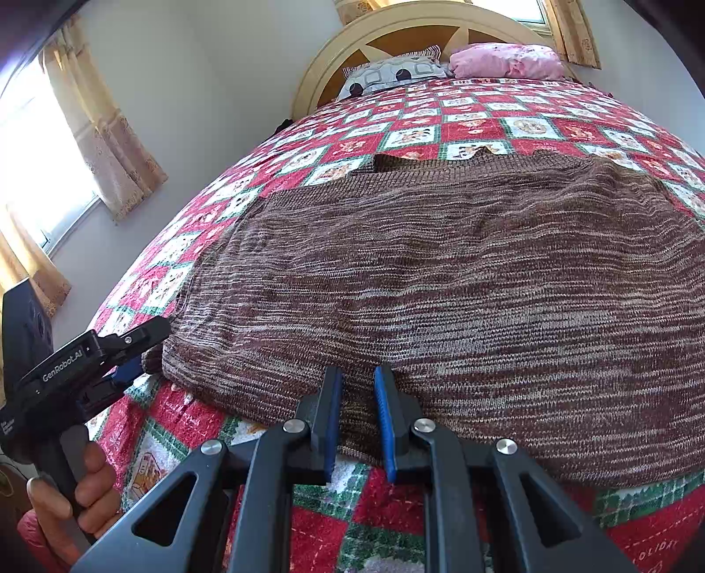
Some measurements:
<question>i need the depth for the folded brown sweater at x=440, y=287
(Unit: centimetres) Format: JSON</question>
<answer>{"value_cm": 13.4}</answer>
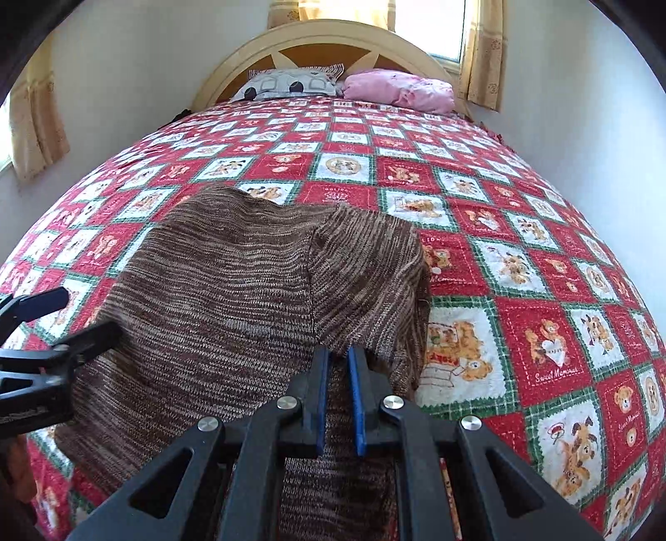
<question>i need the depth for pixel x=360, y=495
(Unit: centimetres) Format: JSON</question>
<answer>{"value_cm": 7.9}</answer>
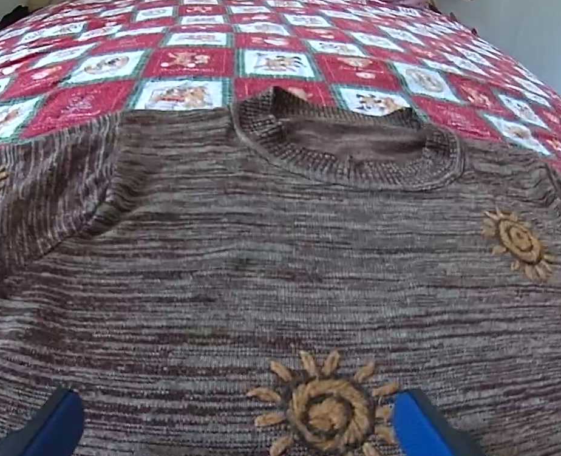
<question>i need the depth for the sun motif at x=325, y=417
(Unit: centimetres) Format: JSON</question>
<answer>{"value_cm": 12.0}</answer>
